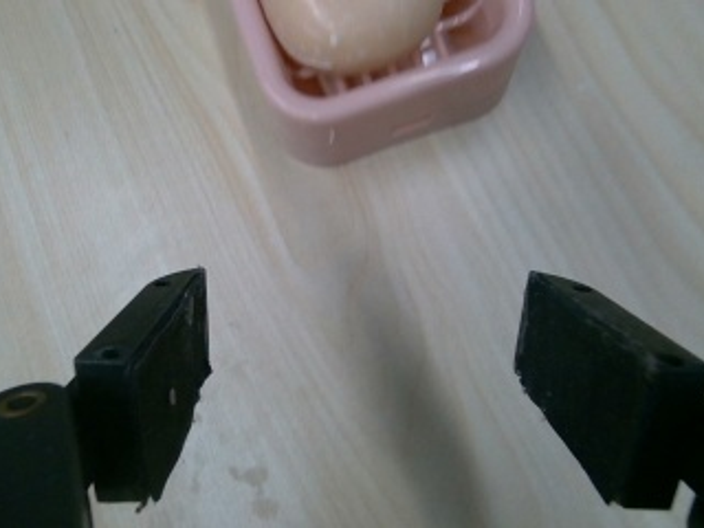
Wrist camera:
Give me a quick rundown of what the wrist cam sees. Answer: Two black gripper jaws are open over a pale wood-grain surface with a soft shadow and a few faint stains. At the top, partly cut off, is a glossy pink dish with a smooth, light peach-coloured item in it.
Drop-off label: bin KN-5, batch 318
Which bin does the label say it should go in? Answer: The label says bin KN-5.
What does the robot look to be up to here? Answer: Possibly reaching for the dish or its contents; unclear from one frame
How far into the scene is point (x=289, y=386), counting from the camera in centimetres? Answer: approximately 15.9 centimeters
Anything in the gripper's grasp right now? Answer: No, it's empty
